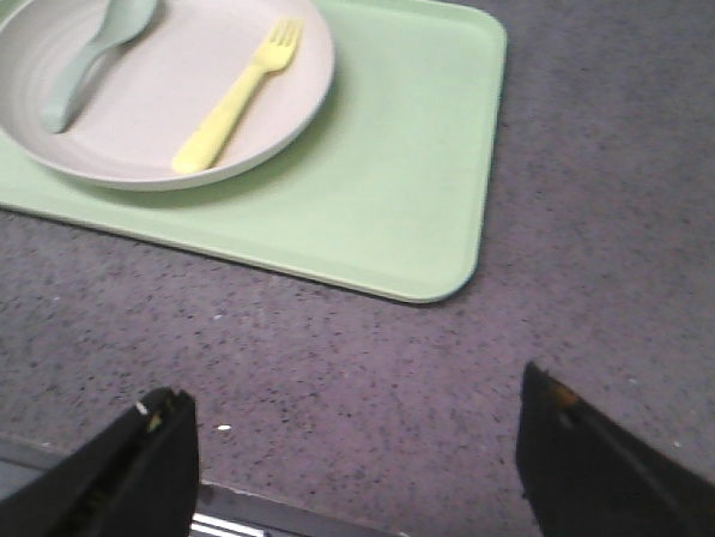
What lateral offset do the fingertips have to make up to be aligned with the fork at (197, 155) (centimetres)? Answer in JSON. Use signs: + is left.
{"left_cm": 9.4}
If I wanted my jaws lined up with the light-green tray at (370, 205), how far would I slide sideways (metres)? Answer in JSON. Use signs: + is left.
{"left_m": -0.013}
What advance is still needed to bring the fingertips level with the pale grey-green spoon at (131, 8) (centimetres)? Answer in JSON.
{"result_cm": 38.5}
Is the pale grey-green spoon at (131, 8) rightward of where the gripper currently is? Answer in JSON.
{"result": false}
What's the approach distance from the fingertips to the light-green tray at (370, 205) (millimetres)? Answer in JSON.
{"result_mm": 253}
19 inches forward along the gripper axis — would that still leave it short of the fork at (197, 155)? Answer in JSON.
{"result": false}
